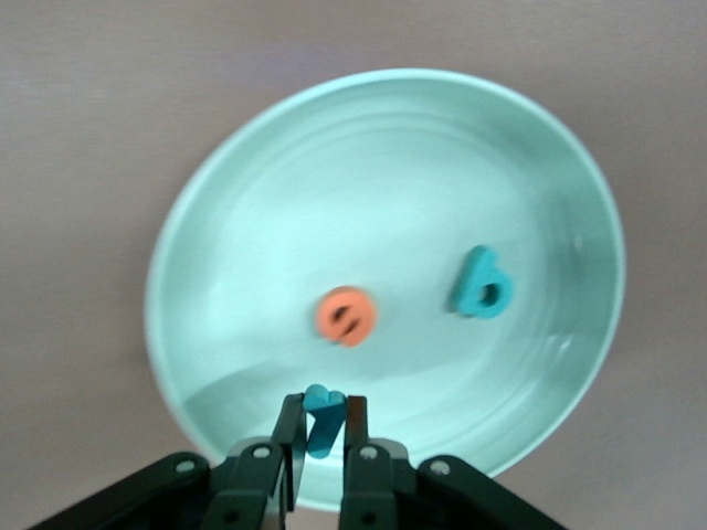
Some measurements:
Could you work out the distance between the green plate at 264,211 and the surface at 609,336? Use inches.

6.4

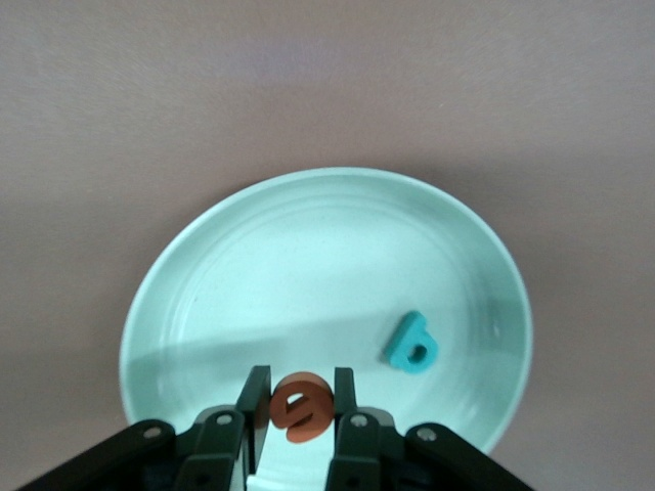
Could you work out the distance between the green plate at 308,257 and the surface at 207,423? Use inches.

3.8

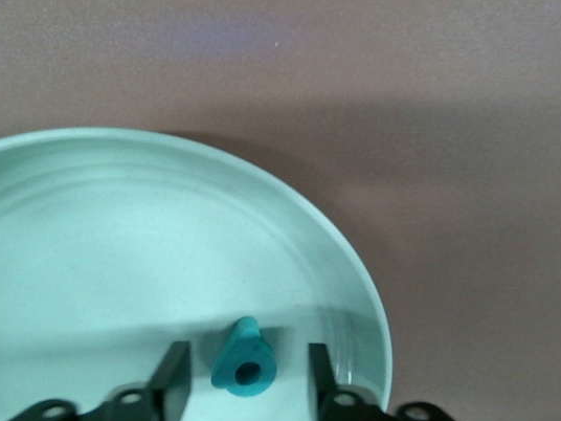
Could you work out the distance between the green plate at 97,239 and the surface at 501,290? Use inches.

6.8

